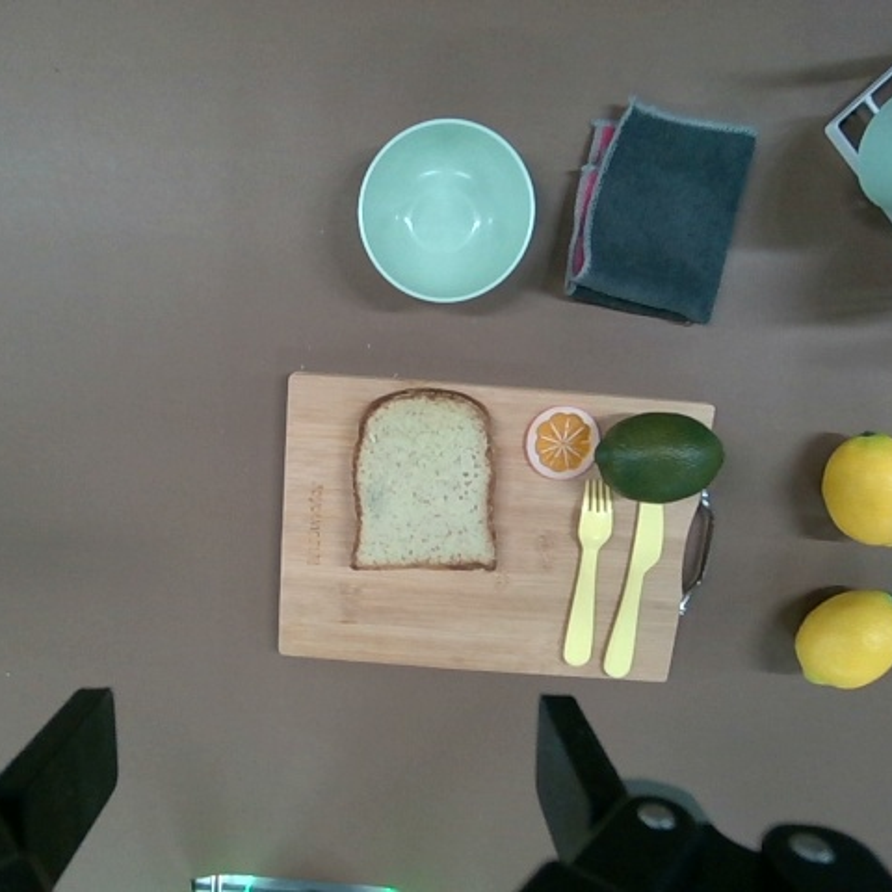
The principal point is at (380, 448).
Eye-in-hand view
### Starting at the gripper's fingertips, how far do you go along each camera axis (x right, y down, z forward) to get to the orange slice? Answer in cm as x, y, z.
(15.2, -7.0, 38.8)

